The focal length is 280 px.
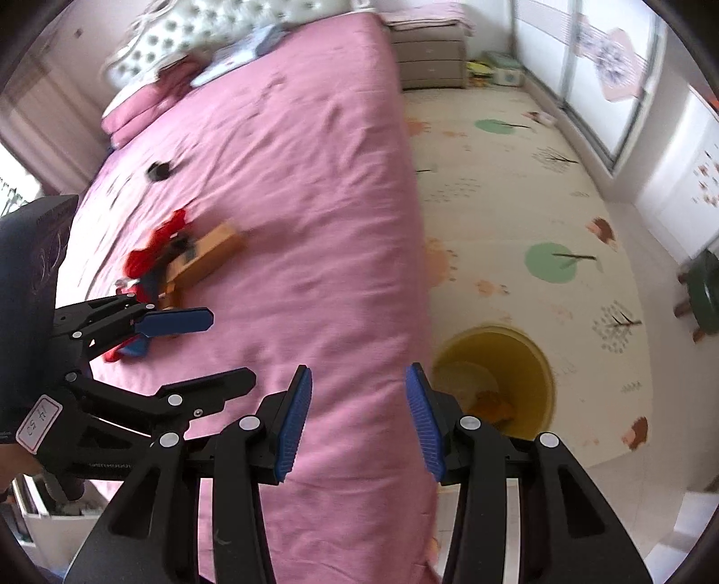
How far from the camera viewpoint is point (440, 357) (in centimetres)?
49.4

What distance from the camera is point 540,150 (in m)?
0.906

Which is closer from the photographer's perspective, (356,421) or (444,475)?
(444,475)

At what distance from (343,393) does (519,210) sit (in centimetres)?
92.9

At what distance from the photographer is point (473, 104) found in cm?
110.2

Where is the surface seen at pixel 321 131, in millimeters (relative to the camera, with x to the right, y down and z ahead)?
(-63, -302, 419)

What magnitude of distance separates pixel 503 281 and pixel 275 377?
2.414 ft

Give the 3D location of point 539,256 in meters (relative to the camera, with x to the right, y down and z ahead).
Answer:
(0.602, -0.151, 0.761)

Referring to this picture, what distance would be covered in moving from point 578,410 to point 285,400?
875mm

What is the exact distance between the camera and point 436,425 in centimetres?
7.9

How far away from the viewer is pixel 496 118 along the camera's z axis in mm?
1030

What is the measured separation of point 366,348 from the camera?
0.899ft

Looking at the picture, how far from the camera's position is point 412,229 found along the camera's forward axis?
0.342 meters

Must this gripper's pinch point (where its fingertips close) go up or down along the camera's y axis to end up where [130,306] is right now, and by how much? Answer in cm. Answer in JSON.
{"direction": "up", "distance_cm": 3.3}

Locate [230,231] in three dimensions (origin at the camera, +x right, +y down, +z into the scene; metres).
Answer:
(-0.167, -0.092, 0.327)

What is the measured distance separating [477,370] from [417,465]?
0.527 metres

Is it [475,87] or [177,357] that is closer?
[177,357]

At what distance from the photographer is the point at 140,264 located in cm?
32.1

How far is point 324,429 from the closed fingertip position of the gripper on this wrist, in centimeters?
15.1

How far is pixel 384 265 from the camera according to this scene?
0.308 m

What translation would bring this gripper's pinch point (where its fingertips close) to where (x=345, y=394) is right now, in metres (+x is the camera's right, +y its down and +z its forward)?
(-0.013, 0.054, 0.130)

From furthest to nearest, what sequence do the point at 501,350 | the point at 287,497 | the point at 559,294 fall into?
the point at 559,294
the point at 501,350
the point at 287,497

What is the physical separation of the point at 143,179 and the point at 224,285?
68.0cm

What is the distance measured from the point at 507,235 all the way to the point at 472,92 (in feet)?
3.448

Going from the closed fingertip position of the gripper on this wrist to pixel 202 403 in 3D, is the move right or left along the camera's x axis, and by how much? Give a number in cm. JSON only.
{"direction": "left", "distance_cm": 7.4}

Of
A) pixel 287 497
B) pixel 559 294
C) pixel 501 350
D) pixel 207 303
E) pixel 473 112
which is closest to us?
pixel 287 497

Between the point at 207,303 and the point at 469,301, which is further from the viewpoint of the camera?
the point at 469,301
